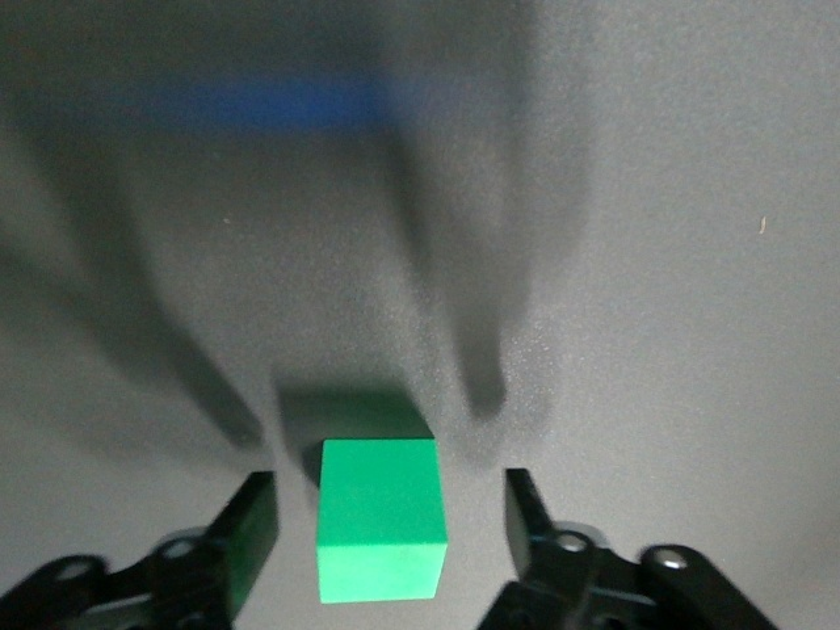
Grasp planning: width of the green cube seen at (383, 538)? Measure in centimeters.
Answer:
3.4 cm or so.
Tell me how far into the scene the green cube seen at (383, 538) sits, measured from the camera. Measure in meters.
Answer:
It's about 0.135 m away.
